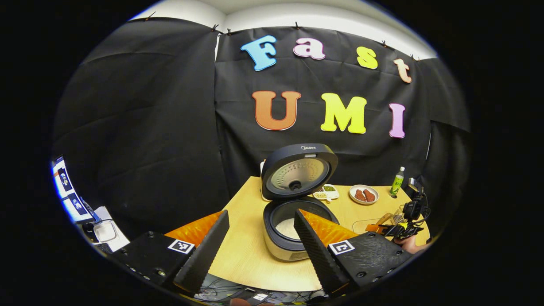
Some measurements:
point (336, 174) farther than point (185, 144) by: 0.192 m
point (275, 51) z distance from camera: 0.726 m
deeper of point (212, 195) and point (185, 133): Point (212, 195)
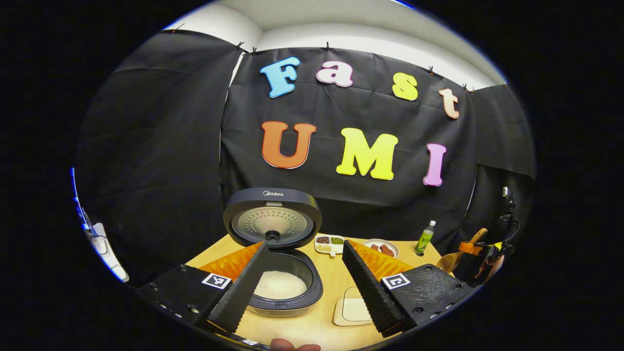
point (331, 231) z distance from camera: 0.919 m
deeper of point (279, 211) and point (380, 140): Point (380, 140)
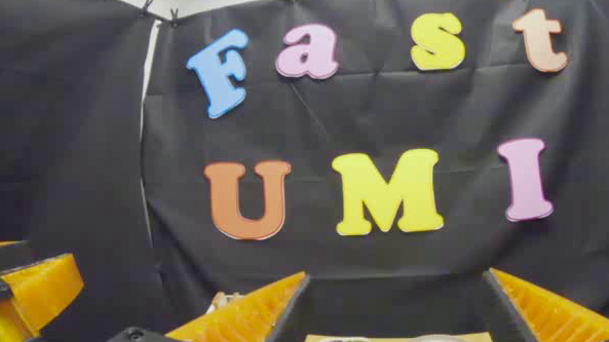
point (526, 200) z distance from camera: 0.889 m
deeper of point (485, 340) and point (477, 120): Point (477, 120)
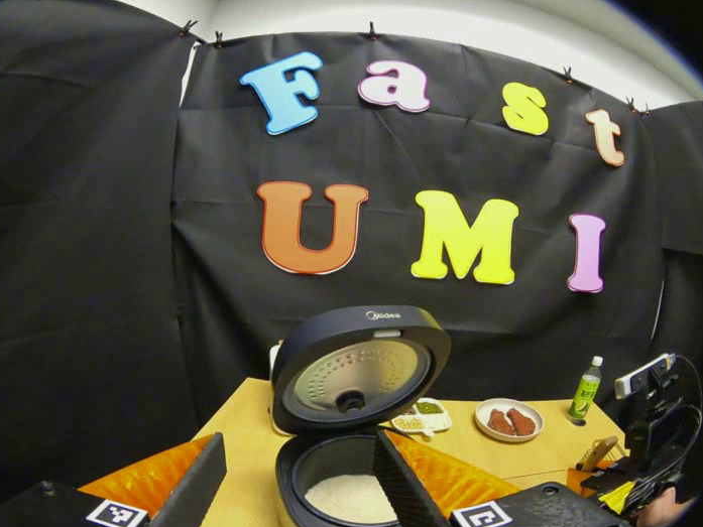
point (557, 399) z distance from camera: 0.874 m
